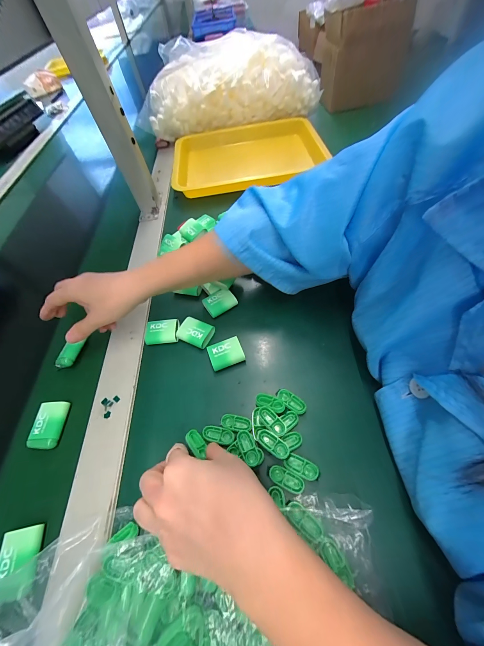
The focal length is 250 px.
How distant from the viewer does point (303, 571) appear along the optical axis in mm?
140

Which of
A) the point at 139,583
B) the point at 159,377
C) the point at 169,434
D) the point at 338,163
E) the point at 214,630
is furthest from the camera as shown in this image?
the point at 159,377

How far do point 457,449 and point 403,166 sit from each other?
0.224m

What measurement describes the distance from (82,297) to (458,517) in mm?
393

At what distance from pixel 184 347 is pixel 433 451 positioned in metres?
0.279

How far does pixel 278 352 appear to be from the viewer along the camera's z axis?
323mm

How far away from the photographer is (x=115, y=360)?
13.42 inches

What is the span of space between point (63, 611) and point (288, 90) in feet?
2.961

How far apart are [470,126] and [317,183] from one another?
0.114m

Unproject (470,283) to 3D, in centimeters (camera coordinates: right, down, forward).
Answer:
(17.0, -3.0, 18.7)

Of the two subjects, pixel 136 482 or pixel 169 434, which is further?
pixel 169 434

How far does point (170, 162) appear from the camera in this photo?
66.0 cm

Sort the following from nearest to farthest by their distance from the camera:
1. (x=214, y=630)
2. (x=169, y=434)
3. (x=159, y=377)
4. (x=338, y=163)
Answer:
(x=214, y=630)
(x=338, y=163)
(x=169, y=434)
(x=159, y=377)

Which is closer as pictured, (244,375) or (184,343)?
(244,375)

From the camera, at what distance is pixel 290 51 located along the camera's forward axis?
1.961 ft

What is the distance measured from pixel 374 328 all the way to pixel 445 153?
157 mm

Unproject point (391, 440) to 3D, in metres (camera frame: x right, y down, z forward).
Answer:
(0.146, 0.115, 0.246)

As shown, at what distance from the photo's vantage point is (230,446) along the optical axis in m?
0.263

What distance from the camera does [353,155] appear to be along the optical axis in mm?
230

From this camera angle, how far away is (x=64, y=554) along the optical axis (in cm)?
21.7

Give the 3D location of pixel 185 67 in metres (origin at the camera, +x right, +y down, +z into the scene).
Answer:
(-0.130, -0.588, 0.580)

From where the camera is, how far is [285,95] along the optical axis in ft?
1.970

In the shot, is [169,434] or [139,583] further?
[169,434]
